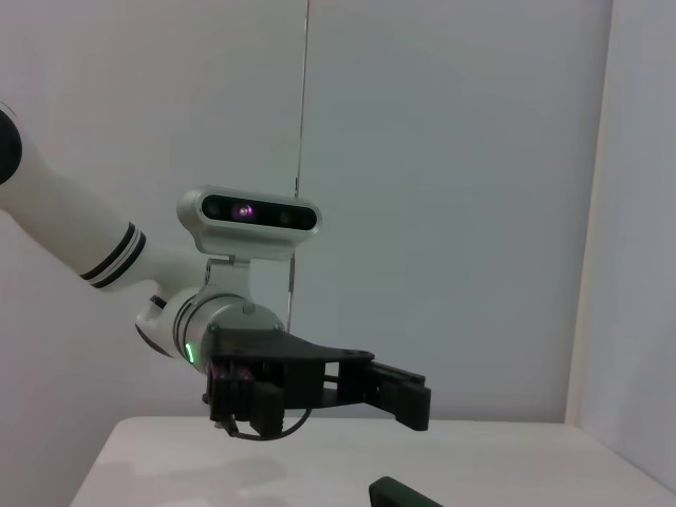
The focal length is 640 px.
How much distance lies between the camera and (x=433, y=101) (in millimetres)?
722

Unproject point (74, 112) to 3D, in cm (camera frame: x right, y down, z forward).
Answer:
(-28.0, -14.8, 66.9)

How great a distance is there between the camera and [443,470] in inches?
25.50

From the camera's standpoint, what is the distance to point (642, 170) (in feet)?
2.252

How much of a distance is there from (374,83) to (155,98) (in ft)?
0.770

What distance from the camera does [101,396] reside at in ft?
2.354

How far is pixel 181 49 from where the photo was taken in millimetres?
672

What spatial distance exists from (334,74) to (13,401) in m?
0.499

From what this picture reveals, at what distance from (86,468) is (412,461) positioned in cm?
36.6

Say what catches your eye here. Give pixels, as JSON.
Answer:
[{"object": "case", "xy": [407, 494]}]

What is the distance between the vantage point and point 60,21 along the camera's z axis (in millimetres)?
654

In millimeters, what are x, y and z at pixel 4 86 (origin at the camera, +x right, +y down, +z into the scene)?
(-345, -172, 655)

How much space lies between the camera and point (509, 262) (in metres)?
0.767

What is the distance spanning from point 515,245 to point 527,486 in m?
0.275

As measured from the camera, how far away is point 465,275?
76.1 centimetres
